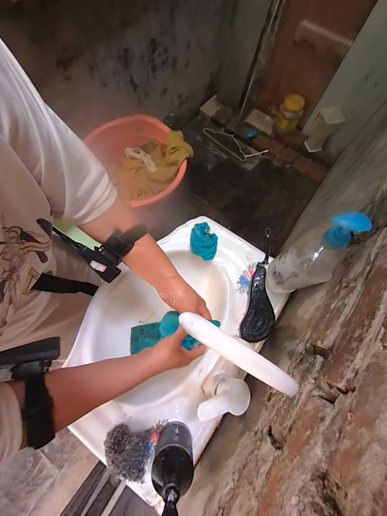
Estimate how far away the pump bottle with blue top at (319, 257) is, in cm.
42.3
